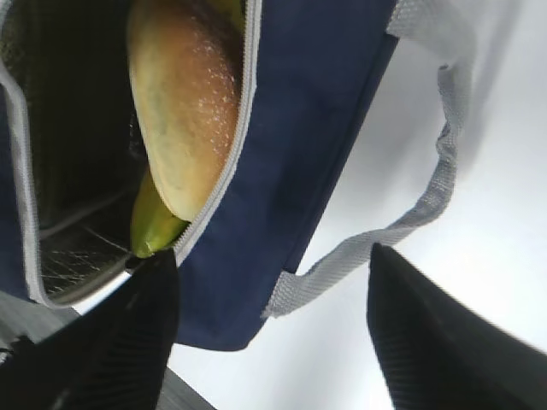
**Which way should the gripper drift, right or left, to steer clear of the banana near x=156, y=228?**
right

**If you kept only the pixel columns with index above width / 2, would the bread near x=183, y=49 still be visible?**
no

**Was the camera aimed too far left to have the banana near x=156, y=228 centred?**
no

